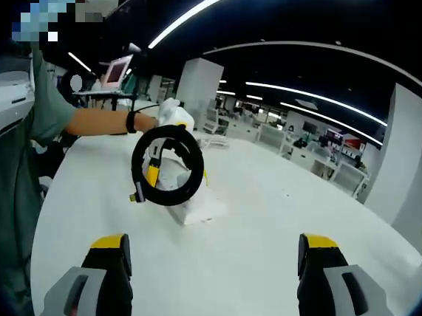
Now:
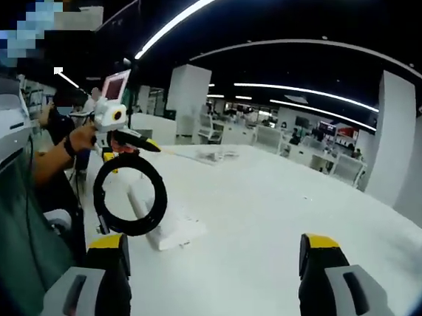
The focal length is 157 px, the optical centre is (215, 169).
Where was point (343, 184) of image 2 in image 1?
[341, 192]
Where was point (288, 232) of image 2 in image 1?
[252, 227]
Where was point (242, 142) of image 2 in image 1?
[244, 138]
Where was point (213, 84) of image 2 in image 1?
[224, 81]
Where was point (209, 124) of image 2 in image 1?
[215, 119]
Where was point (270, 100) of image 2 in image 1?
[280, 103]
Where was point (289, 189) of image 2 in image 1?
[273, 184]
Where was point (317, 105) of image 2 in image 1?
[327, 112]
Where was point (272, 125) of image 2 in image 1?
[279, 127]
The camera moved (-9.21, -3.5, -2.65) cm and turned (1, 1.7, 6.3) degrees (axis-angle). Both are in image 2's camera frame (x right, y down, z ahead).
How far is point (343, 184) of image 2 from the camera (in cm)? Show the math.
Same point in image 1: (341, 192)
Lens distortion: too large to triangulate
Depth by eye: about 79.5 cm
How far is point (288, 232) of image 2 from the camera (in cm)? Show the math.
Same point in image 1: (252, 227)
Lens distortion: too large to triangulate
Depth by eye: about 30.9 cm
